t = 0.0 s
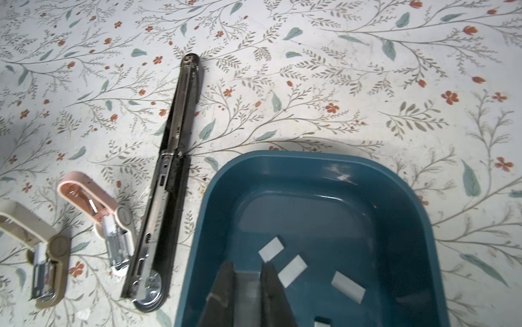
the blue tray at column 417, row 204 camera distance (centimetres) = 16.1
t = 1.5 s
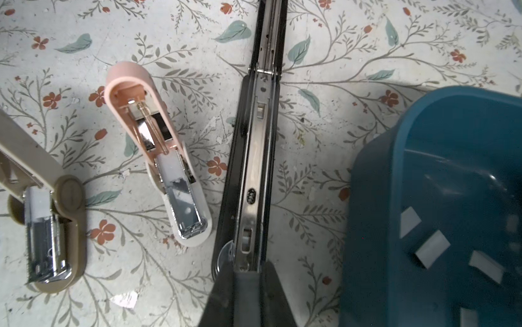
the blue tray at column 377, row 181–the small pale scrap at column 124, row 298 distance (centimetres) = 17.2
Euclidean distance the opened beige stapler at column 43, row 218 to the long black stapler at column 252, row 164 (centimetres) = 13.1
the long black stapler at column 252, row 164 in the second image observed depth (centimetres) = 14.2
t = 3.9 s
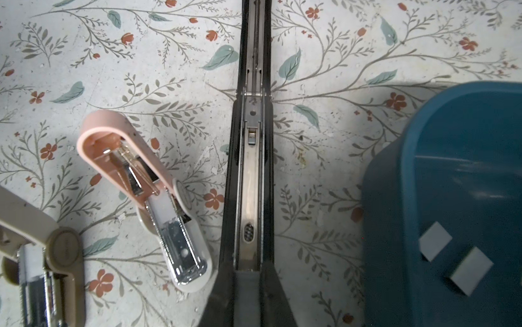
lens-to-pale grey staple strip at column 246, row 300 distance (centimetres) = 9.0
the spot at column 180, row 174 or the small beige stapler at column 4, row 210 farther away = spot at column 180, row 174
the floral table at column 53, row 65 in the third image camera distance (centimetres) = 17.5
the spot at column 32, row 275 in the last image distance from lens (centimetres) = 12.2
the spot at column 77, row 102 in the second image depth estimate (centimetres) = 15.6
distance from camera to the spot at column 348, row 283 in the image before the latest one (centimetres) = 14.5
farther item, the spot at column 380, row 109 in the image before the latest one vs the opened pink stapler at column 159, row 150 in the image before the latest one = spot at column 380, row 109 in the image before the latest one
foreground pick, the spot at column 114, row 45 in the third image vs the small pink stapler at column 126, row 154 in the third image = small pink stapler at column 126, row 154 in the third image
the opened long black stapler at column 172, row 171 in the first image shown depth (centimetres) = 23.6
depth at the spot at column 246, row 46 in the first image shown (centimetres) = 31.8
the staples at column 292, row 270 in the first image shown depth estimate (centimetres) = 20.4
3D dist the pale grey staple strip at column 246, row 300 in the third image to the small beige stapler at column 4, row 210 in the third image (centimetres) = 13.0
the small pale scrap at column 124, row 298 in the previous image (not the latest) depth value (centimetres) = 14.0
